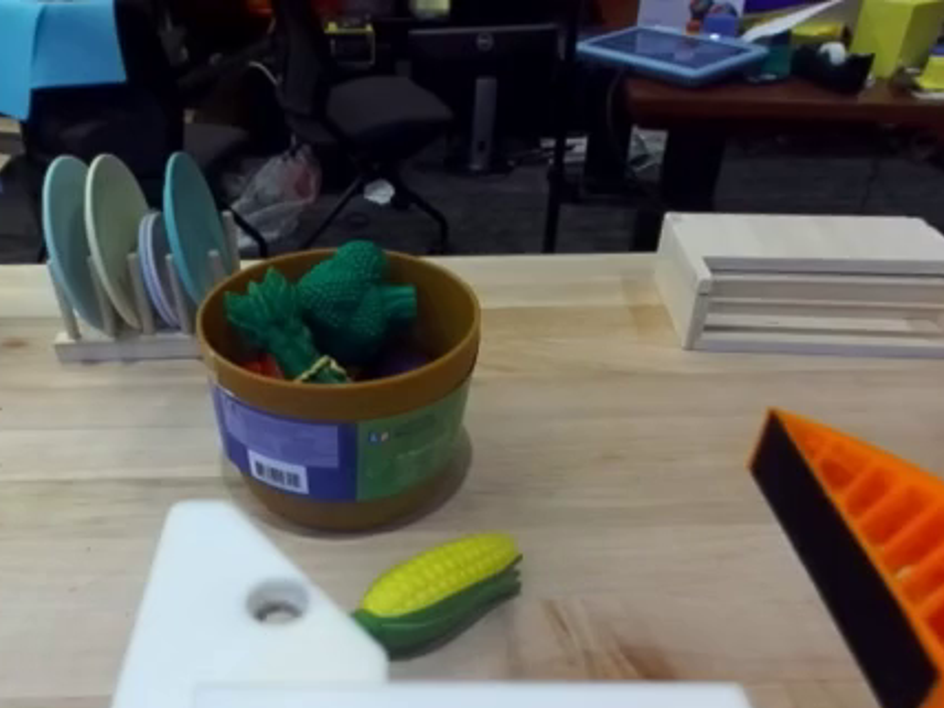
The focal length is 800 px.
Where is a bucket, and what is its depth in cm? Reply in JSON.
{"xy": [338, 448], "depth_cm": 36.3}
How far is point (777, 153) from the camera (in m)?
3.31
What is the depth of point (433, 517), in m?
0.42
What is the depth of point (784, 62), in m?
1.41
